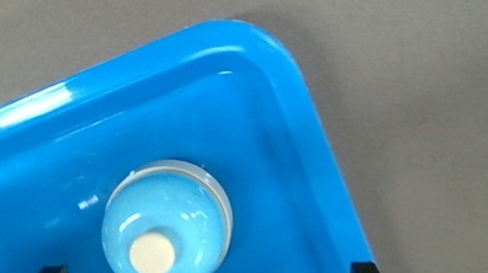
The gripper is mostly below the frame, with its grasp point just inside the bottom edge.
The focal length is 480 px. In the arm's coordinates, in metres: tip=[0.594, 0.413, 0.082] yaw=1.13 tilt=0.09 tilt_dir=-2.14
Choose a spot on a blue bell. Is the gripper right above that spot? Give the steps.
Blue bell: pixel (160, 226)
Spot straight below the gripper: (229, 204)
Gap right in the image ≈ -0.028 m
Gap up in the image ≈ -0.001 m
Image right, in the arm's axes = (cos(yaw), sin(yaw)) = (cos(1.13), sin(1.13)) = (0.427, 0.904)
Image up, in the arm's axes = (-sin(yaw), cos(yaw)) = (-0.904, 0.427)
Move = gap right · image right + gap up · image up = -0.028 · (0.427, 0.904) + (-0.001) · (-0.904, 0.427) = (-0.011, -0.026) m
New position = tip + move = (0.594, 0.413) + (-0.011, -0.026) = (0.583, 0.387) m
Length of the move = √((-0.011)² + (-0.026)²) = 0.028 m
Lined up (within 0.02 m)? 0.028 ≥ 0.02, so no
